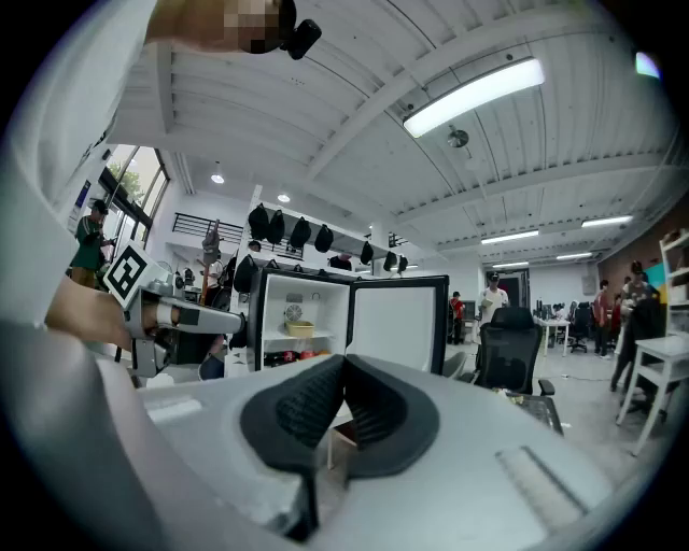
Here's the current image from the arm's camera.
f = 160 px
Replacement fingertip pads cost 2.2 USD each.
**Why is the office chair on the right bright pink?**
It isn't pink, the office chair on the right is black.

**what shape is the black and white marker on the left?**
The marker is square.

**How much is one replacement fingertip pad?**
One replacement pad is 2.2 USD.

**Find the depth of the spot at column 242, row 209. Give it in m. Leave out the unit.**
4.10

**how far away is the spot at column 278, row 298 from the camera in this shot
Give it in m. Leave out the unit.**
0.76

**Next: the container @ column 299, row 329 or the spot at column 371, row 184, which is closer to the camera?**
container @ column 299, row 329

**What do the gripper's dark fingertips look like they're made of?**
They look like a soft black rubber or similar flexible plastic.

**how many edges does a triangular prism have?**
9 edges

